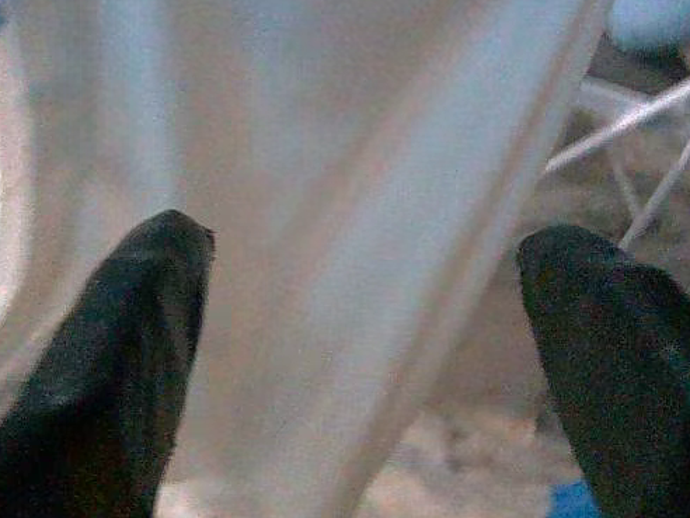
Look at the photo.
Query: How far is the surface at x=556, y=310 from me, looking through this camera, in inches? Leave out the unit.
Result: 4
Query: what is distance of the surface at x=621, y=392 to the camera
Report lengths in inches. Leave out the unit.
Result: 3
Query: Find the depth of the surface at x=570, y=239. Report lengths in inches. Leave out the unit.
Result: 4
Query: Give the depth of the surface at x=147, y=511 relative to the camera. Report lengths in inches. Leave out the unit.
Result: 3
